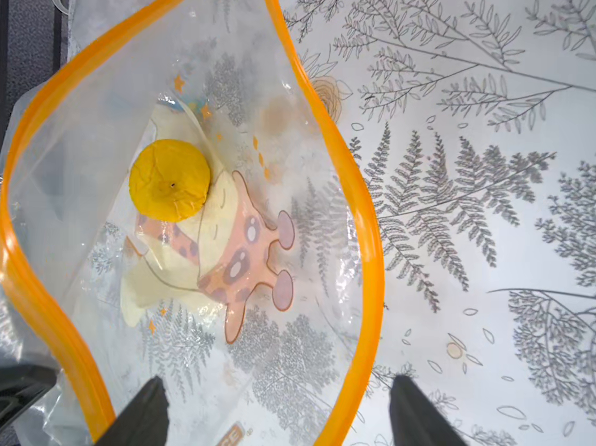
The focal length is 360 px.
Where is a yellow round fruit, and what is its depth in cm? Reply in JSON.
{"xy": [168, 180], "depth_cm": 30.4}
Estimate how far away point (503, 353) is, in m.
0.169
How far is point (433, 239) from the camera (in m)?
0.193
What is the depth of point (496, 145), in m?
0.173
